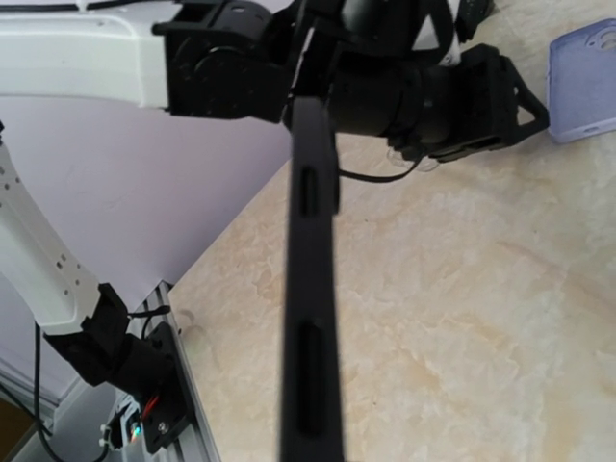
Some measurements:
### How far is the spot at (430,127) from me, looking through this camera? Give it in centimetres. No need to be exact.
Approximately 32 centimetres.

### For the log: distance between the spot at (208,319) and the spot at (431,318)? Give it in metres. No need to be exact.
Approximately 0.31 metres.

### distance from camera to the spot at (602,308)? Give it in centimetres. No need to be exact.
Approximately 27 centimetres.

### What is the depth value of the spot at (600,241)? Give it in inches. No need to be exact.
Approximately 12 inches.

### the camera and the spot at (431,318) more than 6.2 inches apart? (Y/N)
Y.

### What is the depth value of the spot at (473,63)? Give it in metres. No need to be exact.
Approximately 0.32 metres.

